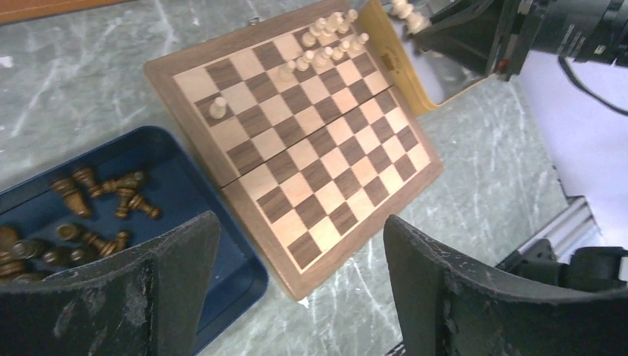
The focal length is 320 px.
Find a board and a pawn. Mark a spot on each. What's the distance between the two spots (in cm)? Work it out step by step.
Board: at (317, 152), depth ≈ 37.8 cm
Pawn: at (343, 47), depth ≈ 39.8 cm
Difference across the image ≈ 13.6 cm
Depth difference = 39.8 − 37.8 = 2.0 cm
Total distance = √(difference across the image² + depth difference²) = √(13.6² + 2.0²) = 13.7 cm
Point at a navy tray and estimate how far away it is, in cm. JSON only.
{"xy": [179, 192], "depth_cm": 32.4}
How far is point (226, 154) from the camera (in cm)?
33.0
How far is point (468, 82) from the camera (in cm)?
56.5
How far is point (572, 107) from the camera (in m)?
0.638
